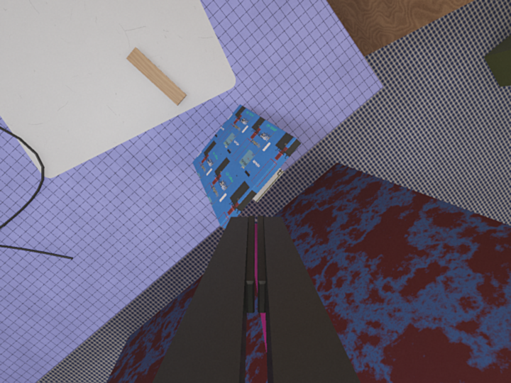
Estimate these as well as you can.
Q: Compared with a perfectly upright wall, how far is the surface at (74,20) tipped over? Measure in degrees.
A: about 90 degrees
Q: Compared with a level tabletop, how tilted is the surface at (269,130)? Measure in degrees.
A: about 69 degrees
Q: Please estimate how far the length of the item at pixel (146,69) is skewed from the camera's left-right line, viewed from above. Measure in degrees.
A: about 43 degrees
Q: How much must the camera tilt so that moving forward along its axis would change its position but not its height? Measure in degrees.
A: about 75 degrees
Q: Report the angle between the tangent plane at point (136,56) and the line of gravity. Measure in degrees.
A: about 90 degrees
